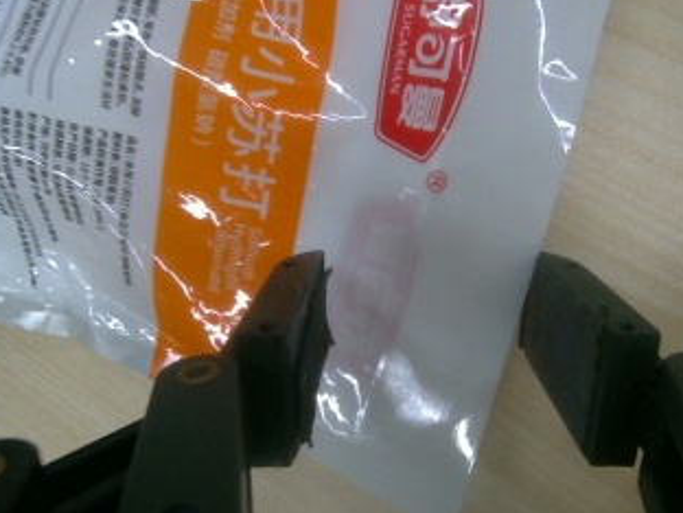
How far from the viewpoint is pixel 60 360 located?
17.0 cm

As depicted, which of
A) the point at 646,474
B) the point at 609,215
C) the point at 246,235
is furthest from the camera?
the point at 246,235

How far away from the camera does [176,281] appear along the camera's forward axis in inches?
5.50

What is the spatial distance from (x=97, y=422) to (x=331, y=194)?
0.11 meters

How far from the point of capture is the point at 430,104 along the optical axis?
4.63 inches

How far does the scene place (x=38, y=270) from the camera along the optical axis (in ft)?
0.50

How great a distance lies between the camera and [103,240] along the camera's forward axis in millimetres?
141

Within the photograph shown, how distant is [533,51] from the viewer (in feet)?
0.36

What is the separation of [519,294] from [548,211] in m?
0.03

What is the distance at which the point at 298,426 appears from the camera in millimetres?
76

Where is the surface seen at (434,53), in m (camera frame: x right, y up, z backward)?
(0.023, 0.050, -0.115)

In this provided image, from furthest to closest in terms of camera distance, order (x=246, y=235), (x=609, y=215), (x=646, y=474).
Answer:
(x=246, y=235) > (x=609, y=215) > (x=646, y=474)

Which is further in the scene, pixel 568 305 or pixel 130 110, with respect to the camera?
pixel 130 110

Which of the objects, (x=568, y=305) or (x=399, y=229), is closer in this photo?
(x=568, y=305)

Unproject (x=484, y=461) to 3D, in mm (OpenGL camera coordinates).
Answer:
(39, -55, -124)

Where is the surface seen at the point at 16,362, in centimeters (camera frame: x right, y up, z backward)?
(-11.3, -3.7, -17.6)

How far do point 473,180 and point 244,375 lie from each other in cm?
7.5

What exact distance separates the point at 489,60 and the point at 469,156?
2.4cm

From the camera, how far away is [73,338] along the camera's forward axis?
164mm

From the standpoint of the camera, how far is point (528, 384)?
0.12m

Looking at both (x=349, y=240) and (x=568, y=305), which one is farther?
(x=349, y=240)

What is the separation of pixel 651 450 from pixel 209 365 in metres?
0.07

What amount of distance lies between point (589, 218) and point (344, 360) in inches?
2.76
